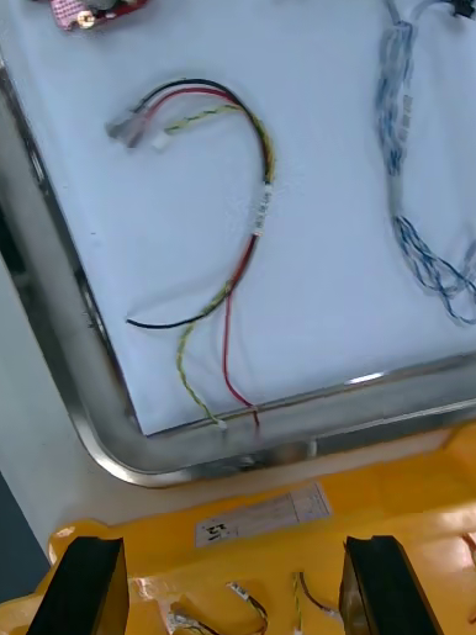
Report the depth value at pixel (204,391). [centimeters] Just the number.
26.6
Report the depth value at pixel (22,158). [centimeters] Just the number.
23.0
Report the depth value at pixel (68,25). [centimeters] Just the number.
21.6
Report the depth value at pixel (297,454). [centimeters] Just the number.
24.3
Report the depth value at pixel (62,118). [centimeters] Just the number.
23.1
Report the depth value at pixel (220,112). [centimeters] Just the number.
22.5
